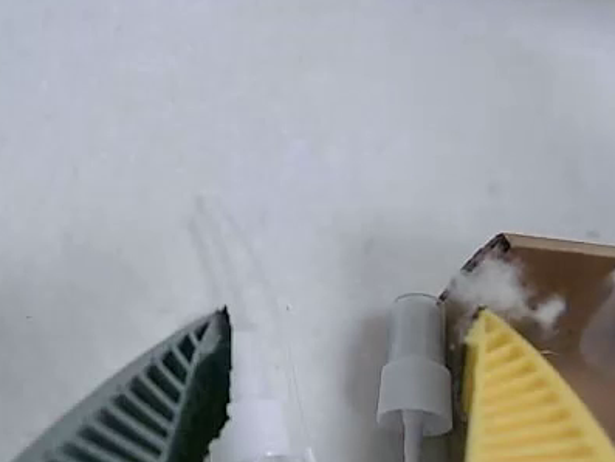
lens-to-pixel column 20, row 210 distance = 0.23 m
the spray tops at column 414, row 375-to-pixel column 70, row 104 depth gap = 0.05 m
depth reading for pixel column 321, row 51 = 0.30 m
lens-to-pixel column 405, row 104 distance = 0.29 m
